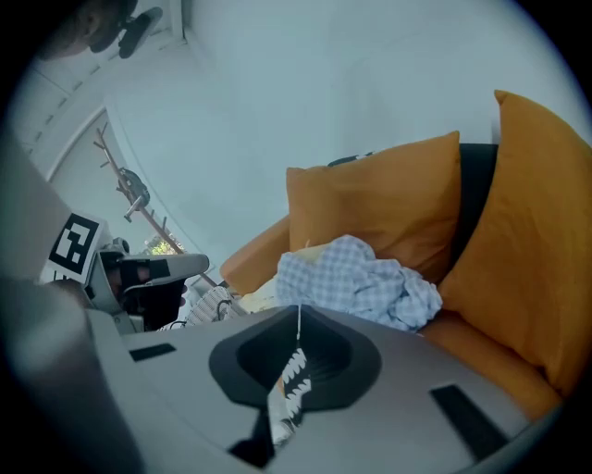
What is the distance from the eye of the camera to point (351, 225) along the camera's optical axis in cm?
31.3

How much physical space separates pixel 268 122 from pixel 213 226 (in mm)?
953

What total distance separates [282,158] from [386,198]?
0.81m

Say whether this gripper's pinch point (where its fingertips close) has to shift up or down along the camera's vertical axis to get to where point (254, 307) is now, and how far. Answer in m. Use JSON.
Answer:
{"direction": "down", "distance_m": 0.198}

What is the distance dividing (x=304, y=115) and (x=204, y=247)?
1.28 meters

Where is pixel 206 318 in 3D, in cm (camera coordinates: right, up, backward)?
(-50.7, -43.4, -61.7)

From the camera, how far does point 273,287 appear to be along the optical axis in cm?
47.2

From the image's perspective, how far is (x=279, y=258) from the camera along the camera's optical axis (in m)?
0.55

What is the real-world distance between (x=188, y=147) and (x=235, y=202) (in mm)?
645

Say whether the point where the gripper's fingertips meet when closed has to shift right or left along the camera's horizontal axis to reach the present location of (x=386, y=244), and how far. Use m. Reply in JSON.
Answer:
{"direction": "right", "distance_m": 0.187}

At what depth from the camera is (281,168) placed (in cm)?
92.5

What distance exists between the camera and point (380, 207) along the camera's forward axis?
0.843ft

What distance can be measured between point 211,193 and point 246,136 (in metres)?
0.57

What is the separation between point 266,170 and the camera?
109.8cm

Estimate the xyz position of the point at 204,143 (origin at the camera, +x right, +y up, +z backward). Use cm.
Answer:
(-80.9, 81.4, -91.7)

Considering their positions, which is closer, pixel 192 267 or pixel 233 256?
pixel 192 267

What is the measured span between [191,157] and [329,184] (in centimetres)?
126.6

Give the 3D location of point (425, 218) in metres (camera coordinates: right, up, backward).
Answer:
(0.235, 0.037, -0.209)

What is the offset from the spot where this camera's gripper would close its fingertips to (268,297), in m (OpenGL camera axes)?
(-0.100, -0.152, -0.349)

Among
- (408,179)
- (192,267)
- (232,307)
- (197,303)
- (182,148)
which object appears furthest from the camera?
(182,148)

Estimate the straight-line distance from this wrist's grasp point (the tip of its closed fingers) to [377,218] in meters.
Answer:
0.25

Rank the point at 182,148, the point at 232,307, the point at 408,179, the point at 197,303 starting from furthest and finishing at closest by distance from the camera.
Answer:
the point at 182,148 → the point at 197,303 → the point at 232,307 → the point at 408,179

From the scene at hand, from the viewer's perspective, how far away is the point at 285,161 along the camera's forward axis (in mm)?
856

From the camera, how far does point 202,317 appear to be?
0.60 meters

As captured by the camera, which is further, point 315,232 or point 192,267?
point 315,232

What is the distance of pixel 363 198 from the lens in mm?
279
